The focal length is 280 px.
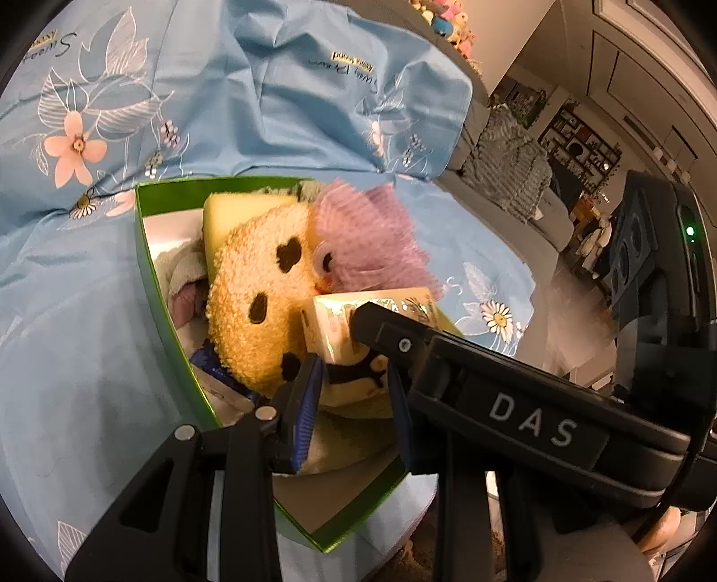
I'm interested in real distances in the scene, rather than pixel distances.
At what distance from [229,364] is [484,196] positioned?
1068mm

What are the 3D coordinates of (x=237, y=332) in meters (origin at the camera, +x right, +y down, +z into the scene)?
(-0.062, 0.020, 0.130)

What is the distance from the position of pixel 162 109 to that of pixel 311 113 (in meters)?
0.245

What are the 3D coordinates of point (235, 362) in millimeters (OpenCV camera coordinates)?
(-65, 37, 131)

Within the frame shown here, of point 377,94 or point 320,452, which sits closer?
point 320,452

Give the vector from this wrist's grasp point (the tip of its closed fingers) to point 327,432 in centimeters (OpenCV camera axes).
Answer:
(-2.0, 5.4, 2.9)

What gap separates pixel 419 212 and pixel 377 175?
13.6cm

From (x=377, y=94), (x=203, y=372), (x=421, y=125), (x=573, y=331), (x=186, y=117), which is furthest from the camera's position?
(x=573, y=331)

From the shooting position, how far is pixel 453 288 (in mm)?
365

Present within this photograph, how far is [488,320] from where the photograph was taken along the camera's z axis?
1.137 ft

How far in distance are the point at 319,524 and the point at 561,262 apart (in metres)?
3.625

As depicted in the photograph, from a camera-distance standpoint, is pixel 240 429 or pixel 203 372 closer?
pixel 240 429

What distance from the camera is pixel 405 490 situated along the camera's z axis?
0.175 meters

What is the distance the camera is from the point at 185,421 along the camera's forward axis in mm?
140

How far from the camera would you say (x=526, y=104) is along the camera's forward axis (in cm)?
268.0

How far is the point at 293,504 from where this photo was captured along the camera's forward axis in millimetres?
133

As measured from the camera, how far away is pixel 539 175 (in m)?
0.921

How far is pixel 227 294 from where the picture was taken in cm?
12.5

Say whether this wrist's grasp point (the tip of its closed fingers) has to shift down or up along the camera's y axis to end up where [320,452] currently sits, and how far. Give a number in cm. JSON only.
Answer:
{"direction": "down", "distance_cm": 6.6}

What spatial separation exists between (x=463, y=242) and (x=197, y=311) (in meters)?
0.444

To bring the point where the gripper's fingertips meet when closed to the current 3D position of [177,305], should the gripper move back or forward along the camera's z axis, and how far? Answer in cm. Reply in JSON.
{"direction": "forward", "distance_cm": 2.7}

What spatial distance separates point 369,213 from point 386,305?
54 mm

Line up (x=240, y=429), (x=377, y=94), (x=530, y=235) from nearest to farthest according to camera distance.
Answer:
(x=240, y=429) < (x=377, y=94) < (x=530, y=235)

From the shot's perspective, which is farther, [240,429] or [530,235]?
[530,235]

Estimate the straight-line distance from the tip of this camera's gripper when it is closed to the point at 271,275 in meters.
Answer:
0.063

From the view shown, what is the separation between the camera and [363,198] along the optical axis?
15.4 centimetres

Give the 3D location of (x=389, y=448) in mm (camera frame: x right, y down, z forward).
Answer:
(22, 115, 180)
